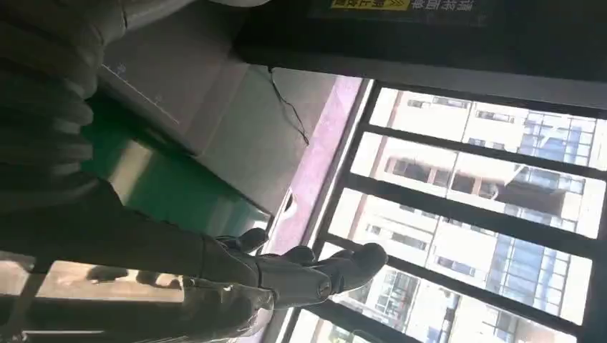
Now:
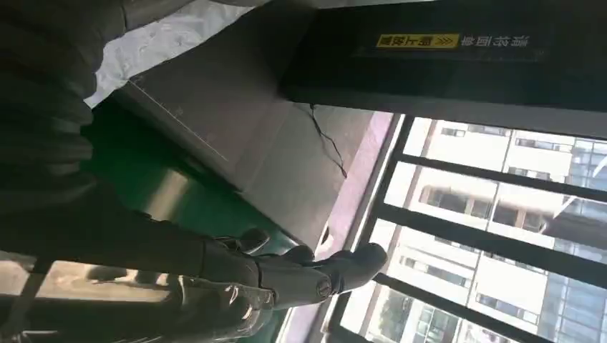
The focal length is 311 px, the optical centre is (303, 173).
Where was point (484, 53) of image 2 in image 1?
[433, 16]
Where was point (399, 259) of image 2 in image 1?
[365, 226]
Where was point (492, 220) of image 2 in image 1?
[451, 188]
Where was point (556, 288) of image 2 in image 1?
[503, 248]
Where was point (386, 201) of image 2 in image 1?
[352, 170]
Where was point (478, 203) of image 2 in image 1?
[439, 172]
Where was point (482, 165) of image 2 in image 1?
[444, 136]
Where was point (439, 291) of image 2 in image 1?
[402, 255]
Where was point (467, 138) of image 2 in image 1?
[431, 110]
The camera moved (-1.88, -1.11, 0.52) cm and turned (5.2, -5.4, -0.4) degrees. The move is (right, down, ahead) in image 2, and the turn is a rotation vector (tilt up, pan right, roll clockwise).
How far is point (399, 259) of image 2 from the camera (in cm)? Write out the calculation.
Same point in image 1: (365, 226)
Lens distortion: small
Without the rotation = (365, 226) rotated by (-5.2, 5.4, 0.4) degrees = (397, 258)
Disparity in x = 397 − 399 = -2 px, too small to triangulate
Depth ≈ 268.8 cm
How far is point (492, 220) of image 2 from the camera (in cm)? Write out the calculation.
Same point in image 1: (451, 188)
Lens distortion: small
Without the rotation = (451, 188) rotated by (-5.2, 5.4, 0.4) degrees = (490, 219)
Disparity in x = 490 − 492 = -2 px, too small to triangulate
Depth ≈ 247.9 cm
